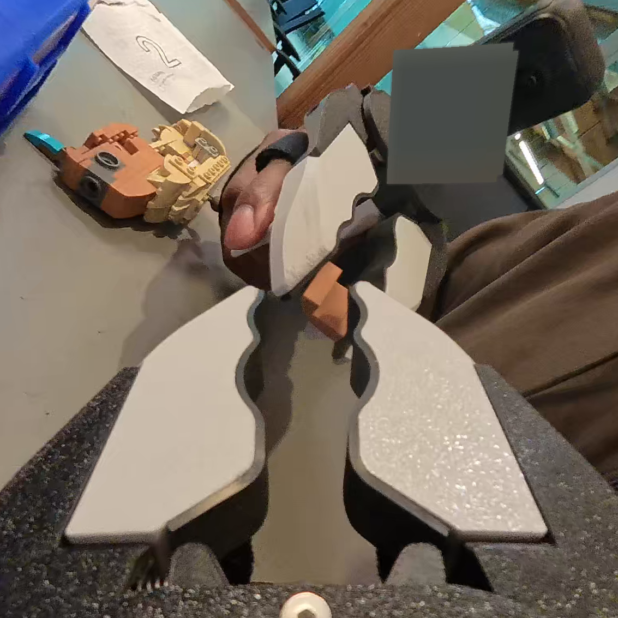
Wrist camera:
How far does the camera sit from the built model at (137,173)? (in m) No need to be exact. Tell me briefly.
Around 0.24 m.
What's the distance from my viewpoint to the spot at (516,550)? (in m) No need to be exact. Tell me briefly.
About 0.06 m from the camera.
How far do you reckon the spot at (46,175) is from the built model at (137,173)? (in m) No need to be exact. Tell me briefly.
0.04 m or so.
